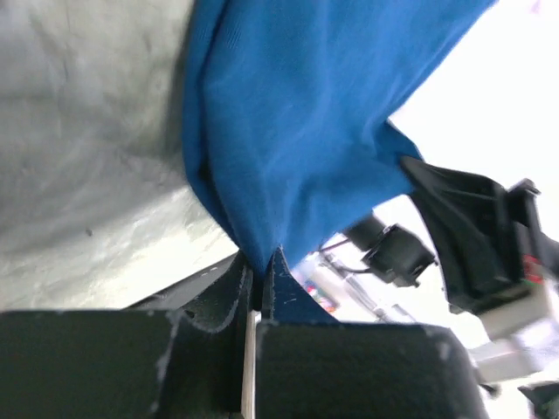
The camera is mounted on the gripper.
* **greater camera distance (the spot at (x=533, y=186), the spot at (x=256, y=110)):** the spot at (x=533, y=186)
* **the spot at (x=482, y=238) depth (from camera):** 23.7 cm
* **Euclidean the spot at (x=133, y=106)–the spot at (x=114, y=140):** 1.3 cm
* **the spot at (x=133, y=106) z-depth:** 10.2 cm
